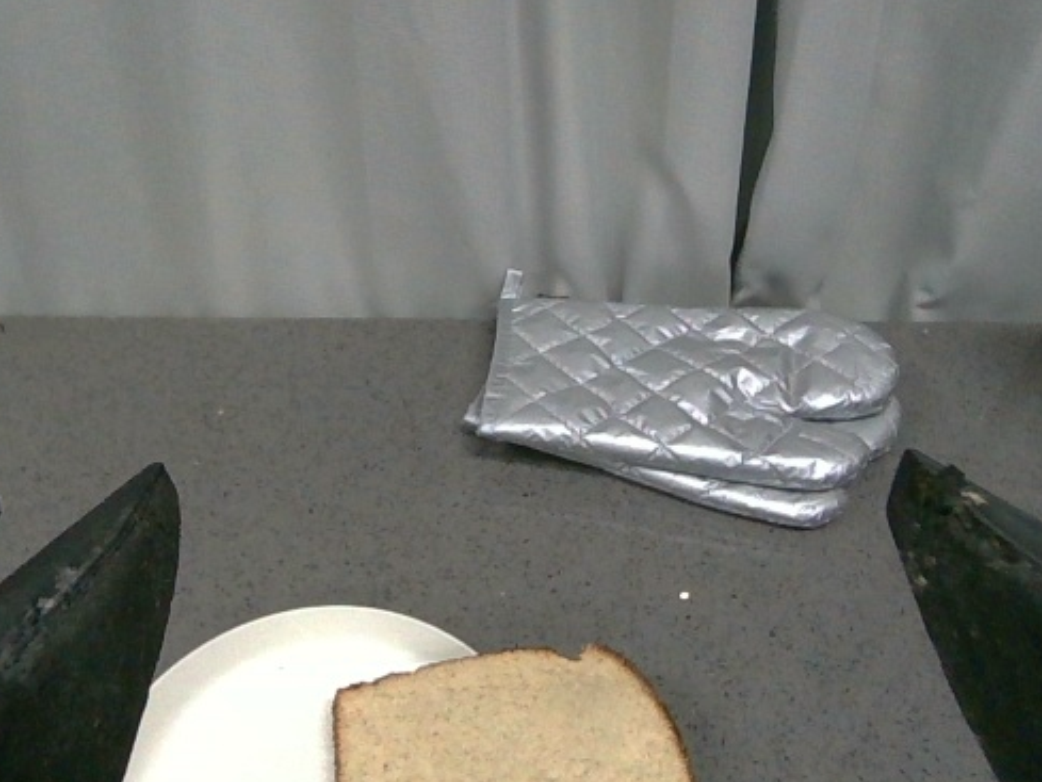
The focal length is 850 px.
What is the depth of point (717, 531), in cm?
46.8
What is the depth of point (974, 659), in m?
0.085
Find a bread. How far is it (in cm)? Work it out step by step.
Location: (523, 738)
Edge pixels: (335, 737), (678, 737)
Apparent size = 678 - 335 = 343 px
Physical size: about 13.6 cm
Distance = focal length * physical size / apparent size = 850 * 13.6 / 343 = 33.7 cm
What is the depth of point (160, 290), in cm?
62.6
